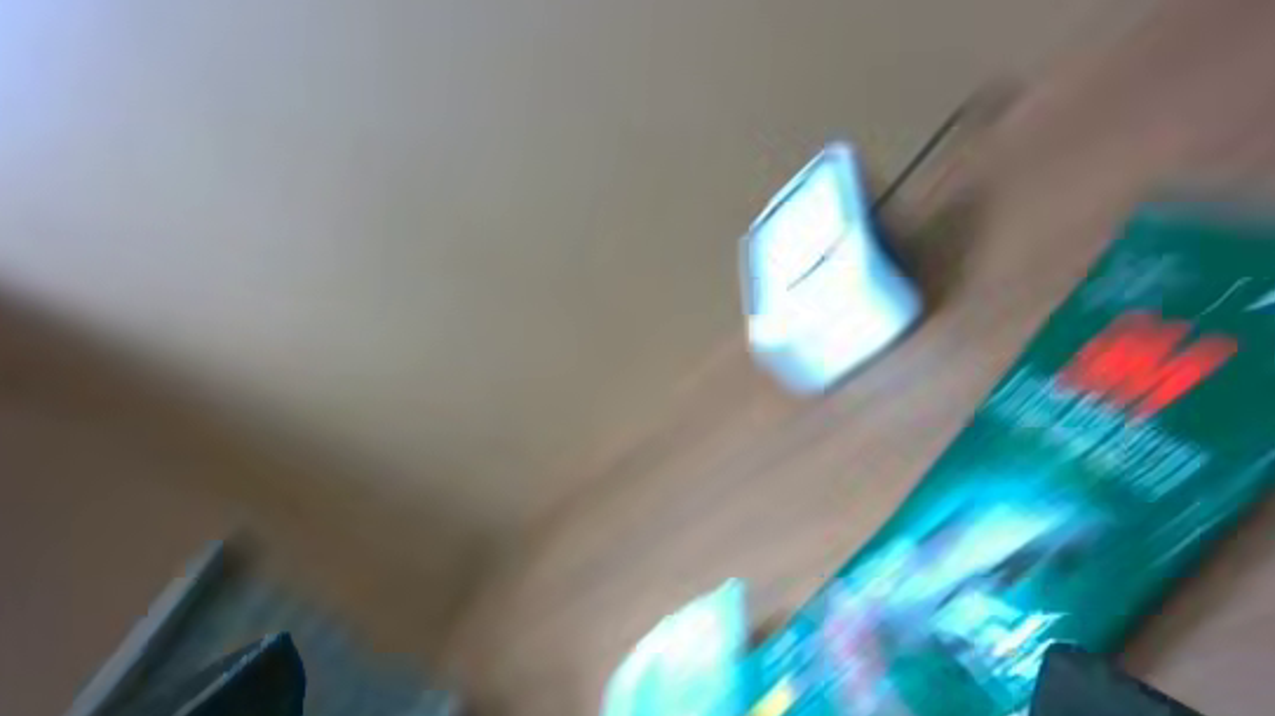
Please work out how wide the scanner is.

around 0.105 m

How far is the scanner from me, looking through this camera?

around 0.465 m

